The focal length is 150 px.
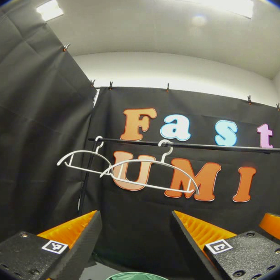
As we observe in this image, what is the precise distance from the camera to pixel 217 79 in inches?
68.02

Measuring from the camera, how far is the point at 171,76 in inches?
73.58

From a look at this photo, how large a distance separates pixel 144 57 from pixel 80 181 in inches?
90.81

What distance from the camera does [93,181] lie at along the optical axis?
1.055 m

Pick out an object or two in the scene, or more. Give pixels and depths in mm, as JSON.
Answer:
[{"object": "black rail", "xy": [211, 147], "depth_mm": 428}]

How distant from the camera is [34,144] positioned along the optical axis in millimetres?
646

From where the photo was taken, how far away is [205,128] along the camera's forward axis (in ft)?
3.208

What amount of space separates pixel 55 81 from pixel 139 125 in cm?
71.0

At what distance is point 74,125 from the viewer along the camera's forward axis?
101.6cm

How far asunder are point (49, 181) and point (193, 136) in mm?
1020

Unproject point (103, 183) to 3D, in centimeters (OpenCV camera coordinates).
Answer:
(-28.3, 38.6, 104.9)

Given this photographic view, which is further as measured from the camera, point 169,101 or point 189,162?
point 169,101

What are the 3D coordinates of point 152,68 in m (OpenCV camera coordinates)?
(0.193, -1.258, 1.988)

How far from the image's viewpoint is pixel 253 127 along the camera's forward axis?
887mm

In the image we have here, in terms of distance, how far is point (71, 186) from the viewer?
967 millimetres

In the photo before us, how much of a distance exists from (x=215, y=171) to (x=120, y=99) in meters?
1.007

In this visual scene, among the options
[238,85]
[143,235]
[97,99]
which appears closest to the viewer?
[143,235]

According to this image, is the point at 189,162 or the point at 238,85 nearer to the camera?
the point at 189,162
